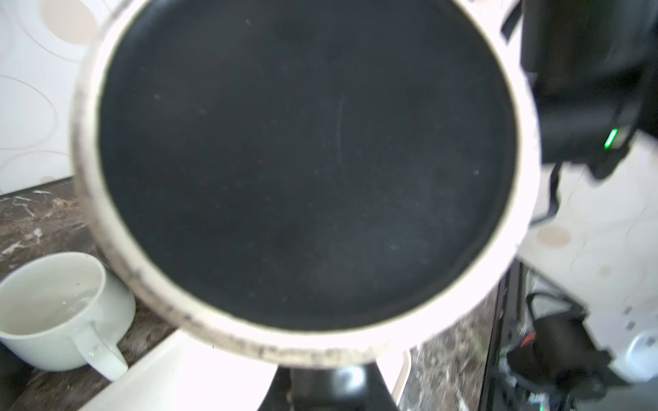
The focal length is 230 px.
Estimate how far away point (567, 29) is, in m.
0.127
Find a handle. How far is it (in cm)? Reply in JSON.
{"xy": [101, 354], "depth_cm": 21.7}
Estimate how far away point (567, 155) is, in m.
0.157
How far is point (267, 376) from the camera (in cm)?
29.5
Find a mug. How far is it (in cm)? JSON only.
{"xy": [67, 306], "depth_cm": 28.2}
